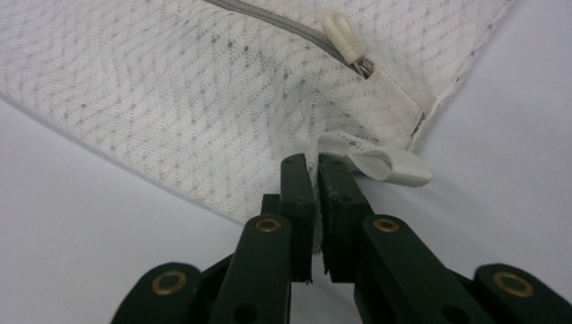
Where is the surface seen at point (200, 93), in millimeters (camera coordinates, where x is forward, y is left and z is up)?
(115, 33, 26)

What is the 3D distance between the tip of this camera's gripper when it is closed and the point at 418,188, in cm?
4.3

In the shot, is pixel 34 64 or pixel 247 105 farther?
pixel 34 64

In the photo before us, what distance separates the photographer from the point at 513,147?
0.11 m

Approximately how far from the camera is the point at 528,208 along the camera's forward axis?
109 mm

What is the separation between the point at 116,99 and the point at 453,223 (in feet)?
0.50

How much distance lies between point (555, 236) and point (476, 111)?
0.05 m

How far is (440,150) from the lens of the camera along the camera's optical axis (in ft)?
0.38

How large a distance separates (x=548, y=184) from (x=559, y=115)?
0.088 ft

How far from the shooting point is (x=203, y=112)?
11.5 cm

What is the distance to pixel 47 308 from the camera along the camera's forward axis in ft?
0.37

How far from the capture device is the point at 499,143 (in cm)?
11.4

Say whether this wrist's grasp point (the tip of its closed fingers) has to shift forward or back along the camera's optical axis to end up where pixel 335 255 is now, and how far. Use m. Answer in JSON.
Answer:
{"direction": "back", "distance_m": 0.035}

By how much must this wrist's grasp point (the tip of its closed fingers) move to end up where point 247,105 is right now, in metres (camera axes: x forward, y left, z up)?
(0.001, 0.023, 0.028)

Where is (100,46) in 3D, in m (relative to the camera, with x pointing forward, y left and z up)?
(0.137, 0.087, 0.054)

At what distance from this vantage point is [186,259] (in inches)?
4.45

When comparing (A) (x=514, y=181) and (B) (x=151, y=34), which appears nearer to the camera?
(A) (x=514, y=181)

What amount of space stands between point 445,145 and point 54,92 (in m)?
0.17

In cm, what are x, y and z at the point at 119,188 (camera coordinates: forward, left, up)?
(11.9, 6.8, -1.1)

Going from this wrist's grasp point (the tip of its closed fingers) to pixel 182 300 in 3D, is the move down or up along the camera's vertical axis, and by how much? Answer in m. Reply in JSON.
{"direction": "down", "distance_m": 0.019}

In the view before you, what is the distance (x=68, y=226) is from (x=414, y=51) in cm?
16.1

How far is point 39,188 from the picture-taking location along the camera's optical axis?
121 mm

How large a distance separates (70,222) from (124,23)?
0.09 m

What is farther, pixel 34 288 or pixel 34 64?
pixel 34 64

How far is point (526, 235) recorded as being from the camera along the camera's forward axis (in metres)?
0.11
